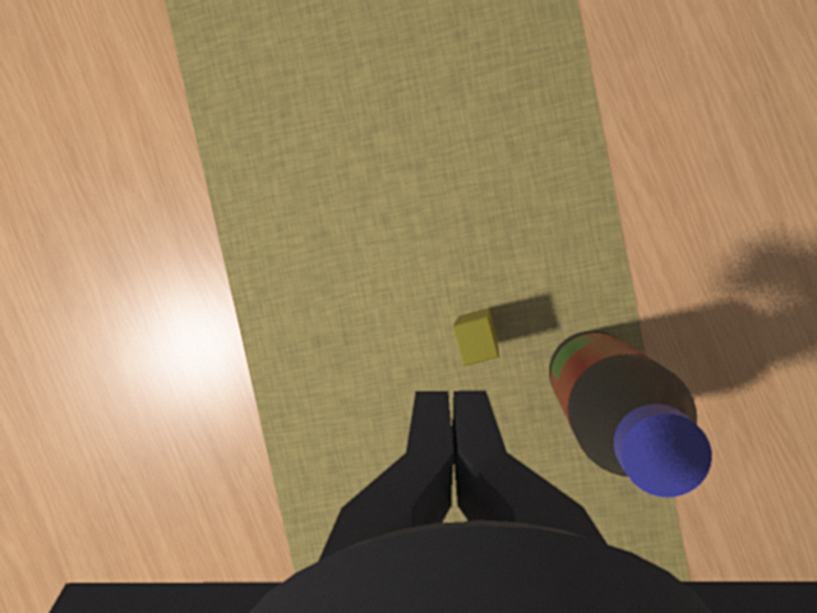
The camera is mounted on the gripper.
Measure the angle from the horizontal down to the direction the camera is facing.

about 80 deg

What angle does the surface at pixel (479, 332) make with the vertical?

about 90 deg

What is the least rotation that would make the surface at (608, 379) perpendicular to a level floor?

about 23 deg

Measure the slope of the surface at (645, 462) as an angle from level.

about 0 deg

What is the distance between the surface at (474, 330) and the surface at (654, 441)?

about 12cm

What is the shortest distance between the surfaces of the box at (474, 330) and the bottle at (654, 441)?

about 3cm

